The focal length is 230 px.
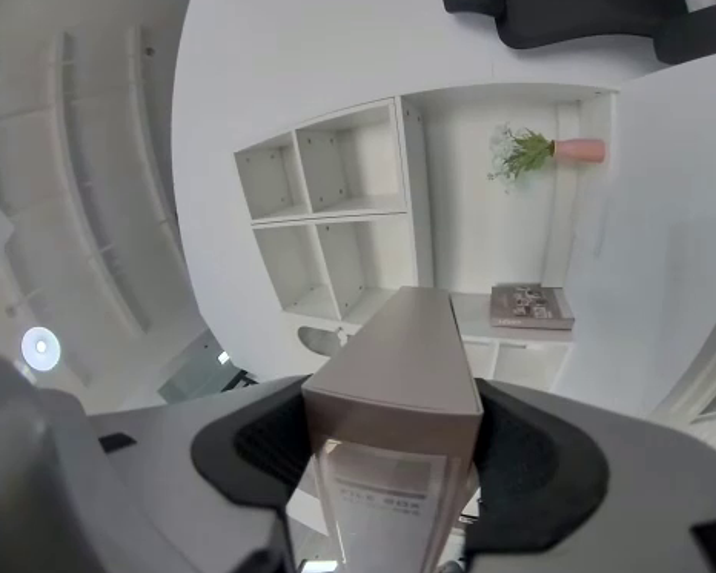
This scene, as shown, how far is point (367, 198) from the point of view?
0.790 m

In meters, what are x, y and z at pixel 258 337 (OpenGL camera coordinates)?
(-0.902, -0.459, -2.064)

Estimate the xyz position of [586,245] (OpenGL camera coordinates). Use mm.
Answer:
(657, 114, -472)

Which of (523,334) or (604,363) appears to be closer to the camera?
(604,363)

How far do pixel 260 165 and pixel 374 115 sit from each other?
516mm

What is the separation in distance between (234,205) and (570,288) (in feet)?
5.524

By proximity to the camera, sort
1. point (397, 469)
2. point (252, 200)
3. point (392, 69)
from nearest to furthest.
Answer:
point (397, 469)
point (392, 69)
point (252, 200)

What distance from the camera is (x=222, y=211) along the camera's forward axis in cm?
136.4

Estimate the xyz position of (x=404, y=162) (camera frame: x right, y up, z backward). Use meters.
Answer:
(0.107, 0.305, -0.512)

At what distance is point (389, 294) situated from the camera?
1.025 metres

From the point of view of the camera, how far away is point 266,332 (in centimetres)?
193.1

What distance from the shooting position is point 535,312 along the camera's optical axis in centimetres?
63.6

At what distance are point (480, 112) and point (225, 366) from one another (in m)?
4.378

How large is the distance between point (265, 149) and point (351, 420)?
1051 mm

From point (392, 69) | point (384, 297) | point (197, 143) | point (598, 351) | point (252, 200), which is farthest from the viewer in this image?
point (197, 143)

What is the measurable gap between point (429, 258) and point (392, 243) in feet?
0.598

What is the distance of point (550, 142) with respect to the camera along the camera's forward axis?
1.275ft

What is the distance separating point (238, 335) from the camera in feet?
7.535

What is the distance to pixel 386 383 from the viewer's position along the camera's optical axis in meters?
0.080

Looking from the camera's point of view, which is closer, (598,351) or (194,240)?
(598,351)

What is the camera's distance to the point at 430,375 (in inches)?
3.23

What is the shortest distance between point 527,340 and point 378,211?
61.6cm

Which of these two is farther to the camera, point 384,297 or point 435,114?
point 384,297
